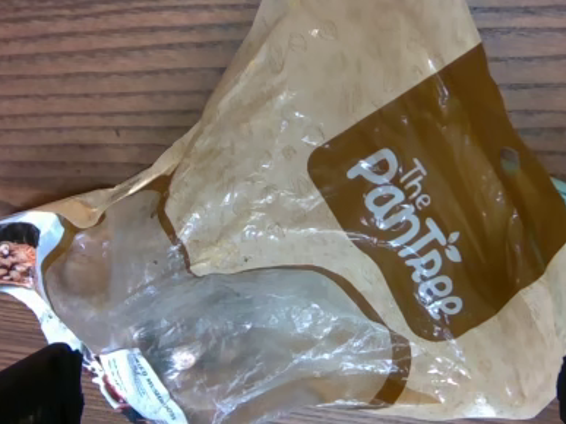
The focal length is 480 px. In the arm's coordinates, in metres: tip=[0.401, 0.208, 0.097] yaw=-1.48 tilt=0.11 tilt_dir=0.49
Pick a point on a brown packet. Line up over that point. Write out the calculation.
Brown packet: pixel (331, 263)
Spot straight below the gripper: (339, 265)
Error right in the picture ≈ -0.002 m
Error up in the picture ≈ -0.001 m
Picture right, in the arm's axes = (cos(yaw), sin(yaw)) = (cos(-1.48), sin(-1.48)) = (0.091, -0.996)
Picture up, in the arm's axes = (-sin(yaw), cos(yaw)) = (0.996, 0.091)
Move = error right · picture right + error up · picture up = -0.002 · (0.091, -0.996) + (-0.001) · (0.996, 0.091) = (-0.001, 0.002) m
Target = tip + move = (0.401, 0.208) + (-0.001, 0.002) = (0.400, 0.210) m
Distance to move = √((-0.001)² + 0.002²) = 0.002 m
Lined up before moving (within 0.02 m)? 0.002 < 0.02, so yes
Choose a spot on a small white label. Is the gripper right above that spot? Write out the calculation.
Small white label: pixel (133, 379)
Spot straight below the gripper: (339, 265)
Error right in the picture ≈ -0.081 m
Error up in the picture ≈ -0.066 m
Picture right, in the arm's axes = (cos(yaw), sin(yaw)) = (cos(-1.48), sin(-1.48)) = (0.091, -0.996)
Picture up, in the arm's axes = (-sin(yaw), cos(yaw)) = (0.996, 0.091)
Move = error right · picture right + error up · picture up = -0.081 · (0.091, -0.996) + (-0.066) · (0.996, 0.091) = (-0.073, 0.075) m
Target = tip + move = (0.401, 0.208) + (-0.073, 0.075) = (0.328, 0.283) m
Distance to move = √((-0.073)² + 0.075²) = 0.105 m
Lined up (within 0.02 m)? 0.105 ≥ 0.02, so no
